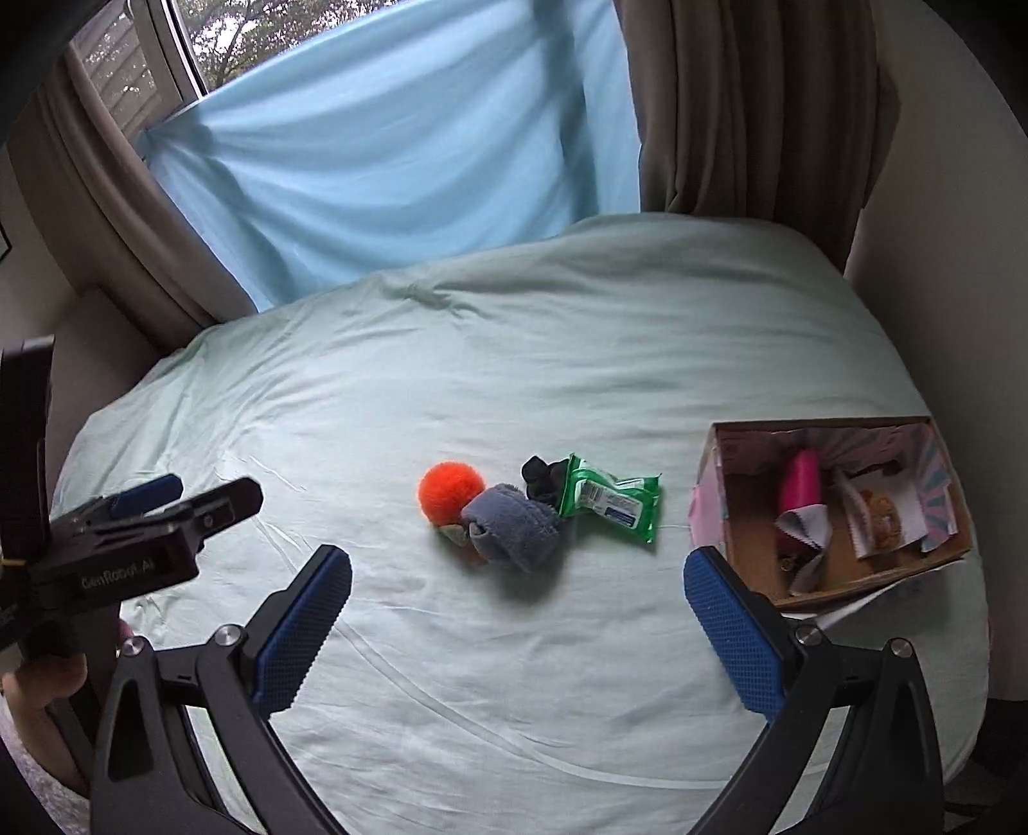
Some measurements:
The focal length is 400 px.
In the wrist camera image, does the green wipes pack need to be moved right or left to be at the orange pom-pom?
left
For grasp planning: is the width of the grey cloth seen at (508, 526) less than 200 mm?
Yes
